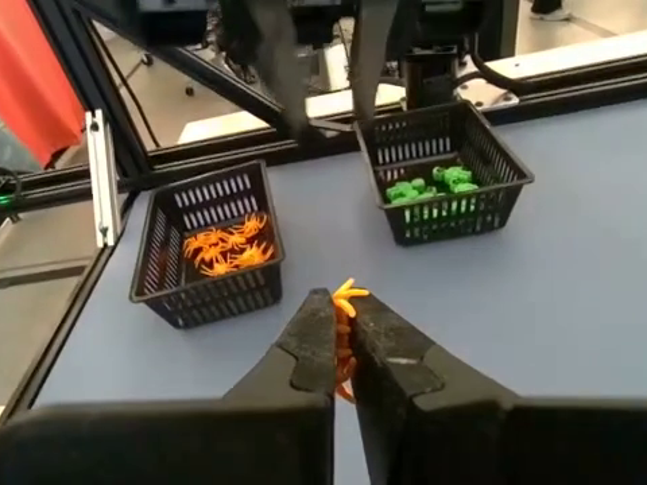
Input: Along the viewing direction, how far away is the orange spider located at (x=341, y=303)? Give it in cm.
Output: 9.6 cm
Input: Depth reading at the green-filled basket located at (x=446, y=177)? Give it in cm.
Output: 40.9 cm
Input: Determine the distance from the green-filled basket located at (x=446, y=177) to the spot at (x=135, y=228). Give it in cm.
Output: 32.7 cm
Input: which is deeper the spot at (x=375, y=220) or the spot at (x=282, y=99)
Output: The spot at (x=375, y=220)
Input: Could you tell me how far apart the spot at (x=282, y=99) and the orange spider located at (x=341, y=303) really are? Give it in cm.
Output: 12.1 cm
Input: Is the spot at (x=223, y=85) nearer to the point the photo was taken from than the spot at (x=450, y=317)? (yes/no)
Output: No
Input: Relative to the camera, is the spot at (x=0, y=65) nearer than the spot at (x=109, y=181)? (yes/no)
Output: No
